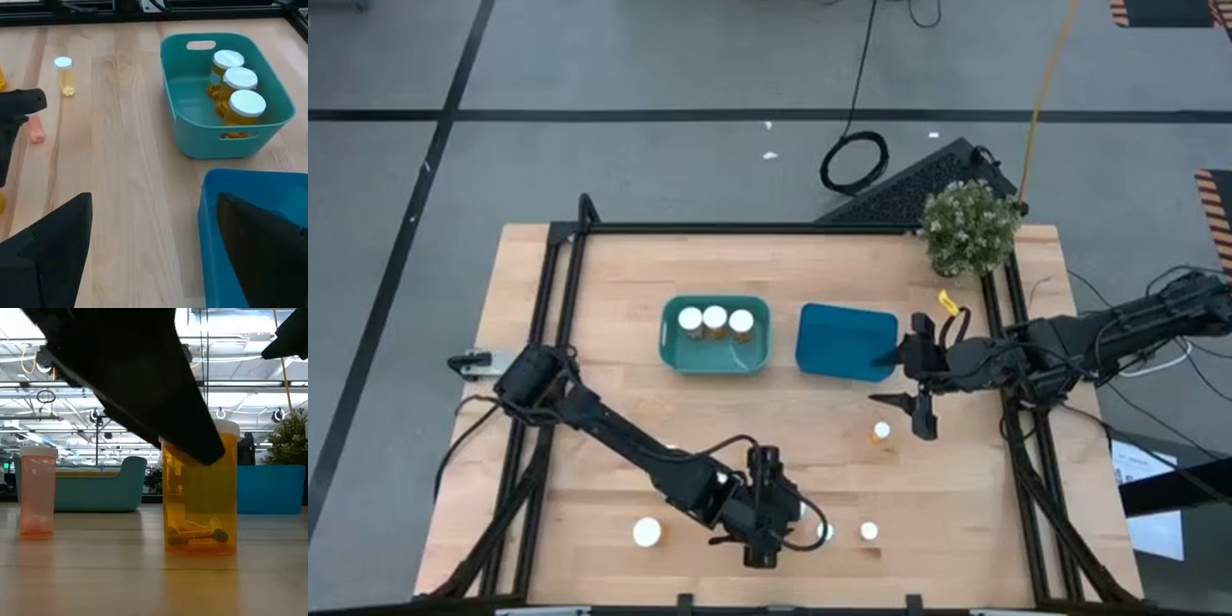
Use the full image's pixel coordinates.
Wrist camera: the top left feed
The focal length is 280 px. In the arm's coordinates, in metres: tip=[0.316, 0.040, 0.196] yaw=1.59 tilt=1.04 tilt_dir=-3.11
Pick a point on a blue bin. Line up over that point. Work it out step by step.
Blue bin: pixel (288, 198)
Spot straight below the gripper: (142, 306)
Offset right in the picture ≈ 0.170 m
Offset up in the picture ≈ 0.105 m
Picture right, in the arm's axes = (cos(yaw), sin(yaw)) = (cos(1.59), sin(1.59)) = (-0.019, 1.000)
Picture up, in the arm's axes = (-sin(yaw), cos(yaw)) = (-1.000, -0.019)
Move = offset right · picture right + offset up · picture up = 0.170 · (-0.019, 1.000) + 0.105 · (-1.000, -0.019) = (-0.108, 0.168) m
Target = tip + move = (0.316, 0.040) + (-0.108, 0.168) = (0.208, 0.208) m
Length of the move = √((-0.108)² + 0.168²) = 0.200 m
Lined up before moving (within 0.02 m)? 0.200 ≥ 0.02, so no
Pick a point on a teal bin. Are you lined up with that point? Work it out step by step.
Teal bin: pixel (194, 98)
Spot straight below the gripper: (142, 306)
Offset right in the picture ≈ 0.095 m
Offset up in the picture ≈ 0.303 m
Picture right, in the arm's axes = (cos(yaw), sin(yaw)) = (cos(1.59), sin(1.59)) = (-0.019, 1.000)
Picture up, in the arm's axes = (-sin(yaw), cos(yaw)) = (-1.000, -0.019)
Move = offset right · picture right + offset up · picture up = 0.095 · (-0.019, 1.000) + 0.303 · (-1.000, -0.019) = (-0.305, 0.089) m
Target = tip + move = (0.316, 0.040) + (-0.305, 0.089) = (0.011, 0.129) m
Length of the move = √((-0.305)² + 0.089²) = 0.318 m
Lined up (within 0.02 m)? 0.318 ≥ 0.02, so no
